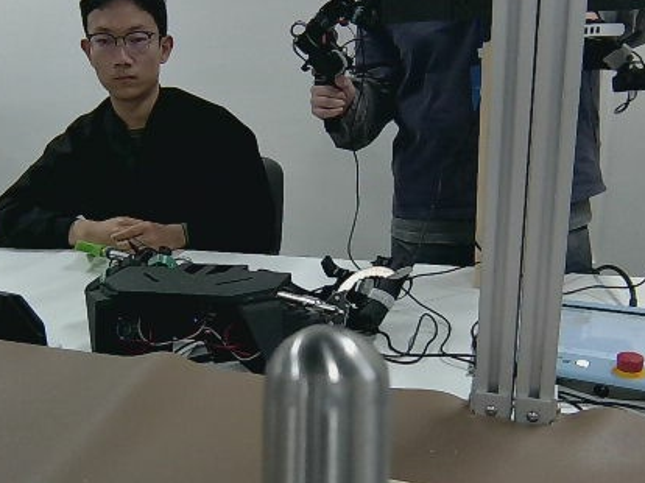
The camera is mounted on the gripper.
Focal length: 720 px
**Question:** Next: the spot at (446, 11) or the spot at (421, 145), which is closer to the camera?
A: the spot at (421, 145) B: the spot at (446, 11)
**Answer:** B

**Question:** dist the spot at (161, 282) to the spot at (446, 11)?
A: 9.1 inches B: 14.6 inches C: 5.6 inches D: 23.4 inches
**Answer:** D

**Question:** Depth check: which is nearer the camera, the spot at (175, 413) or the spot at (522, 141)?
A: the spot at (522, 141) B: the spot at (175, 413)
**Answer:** A

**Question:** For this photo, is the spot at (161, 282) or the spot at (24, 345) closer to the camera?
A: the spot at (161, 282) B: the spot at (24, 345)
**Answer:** B

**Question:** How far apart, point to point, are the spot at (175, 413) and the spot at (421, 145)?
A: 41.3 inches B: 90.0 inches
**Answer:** A

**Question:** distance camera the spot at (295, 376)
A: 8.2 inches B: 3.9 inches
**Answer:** B

